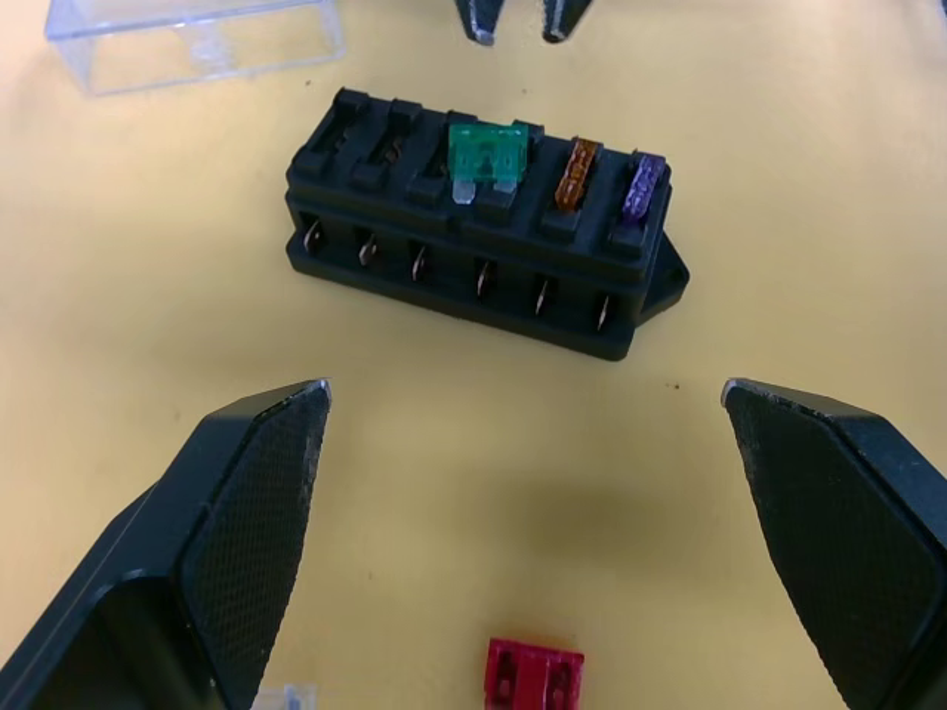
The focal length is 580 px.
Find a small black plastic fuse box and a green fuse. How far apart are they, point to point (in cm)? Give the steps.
Small black plastic fuse box: at (483, 252), depth ≈ 13.6 cm
Green fuse: at (486, 159), depth ≈ 13.2 cm
Difference across the image ≈ 2.0 cm
Depth difference = 13.6 - 13.2 = 0.4 cm
Total distance = sqrt(difference across the image^2 + depth difference^2) = sqrt(2.0^2 + 0.4^2) = 2.0 cm
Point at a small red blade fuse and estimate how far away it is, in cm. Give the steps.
Pixel: (531, 673)
Edges: (485, 673), (581, 682)
Apparent size = sqrt((581 - 485)^2 + (682 - 673)^2) = 96 px
True size ≈ 1.8 cm
Depth = focal length * true size / apparent size = 580 * 1.8 / 96 = 10.9 cm
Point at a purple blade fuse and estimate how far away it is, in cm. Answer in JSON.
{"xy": [644, 187], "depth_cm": 12.8}
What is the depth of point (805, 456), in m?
0.078
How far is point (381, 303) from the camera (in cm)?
15.7
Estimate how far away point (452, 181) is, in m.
0.136
